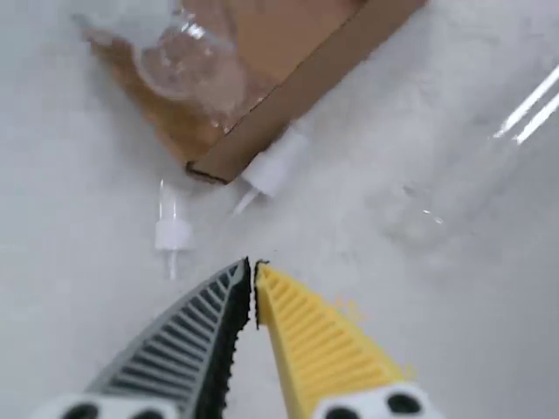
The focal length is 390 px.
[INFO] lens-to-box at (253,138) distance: 22.8 cm
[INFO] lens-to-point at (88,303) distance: 26.2 cm
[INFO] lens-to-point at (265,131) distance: 23.1 cm
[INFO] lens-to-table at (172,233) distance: 24.5 cm
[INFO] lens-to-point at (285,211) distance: 23.3 cm
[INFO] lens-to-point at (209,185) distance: 24.8 cm
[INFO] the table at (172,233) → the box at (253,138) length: 7.8 cm
